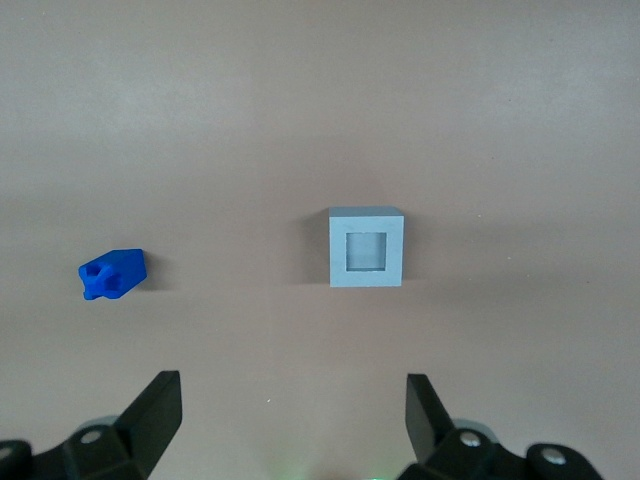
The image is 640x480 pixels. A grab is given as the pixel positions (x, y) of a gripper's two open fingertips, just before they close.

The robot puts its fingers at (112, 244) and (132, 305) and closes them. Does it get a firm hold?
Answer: Yes

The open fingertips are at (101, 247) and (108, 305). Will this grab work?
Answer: Yes

